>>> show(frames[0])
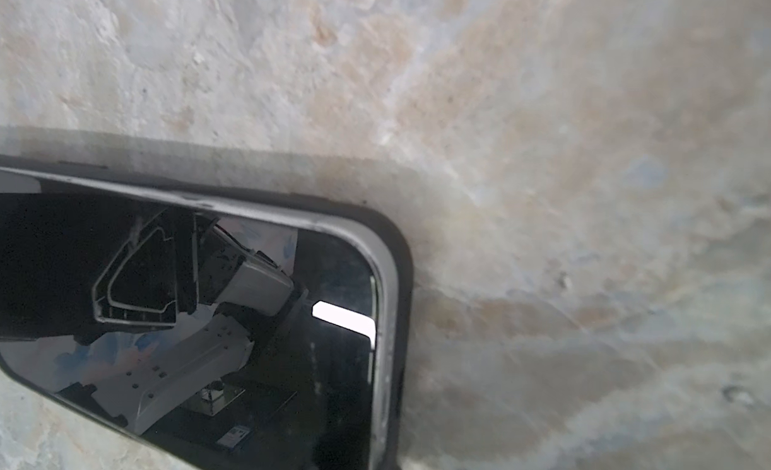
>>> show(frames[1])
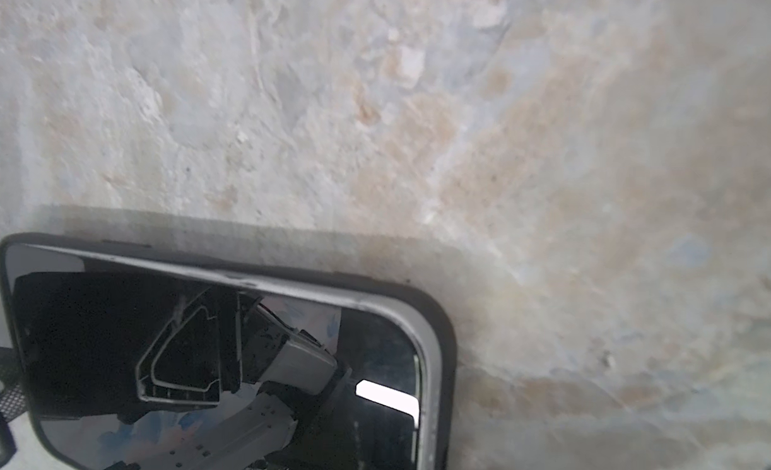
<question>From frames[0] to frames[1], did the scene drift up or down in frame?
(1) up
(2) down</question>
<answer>2</answer>
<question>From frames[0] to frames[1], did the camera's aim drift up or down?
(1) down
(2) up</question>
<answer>2</answer>
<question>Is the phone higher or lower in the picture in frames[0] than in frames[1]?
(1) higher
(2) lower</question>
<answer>1</answer>
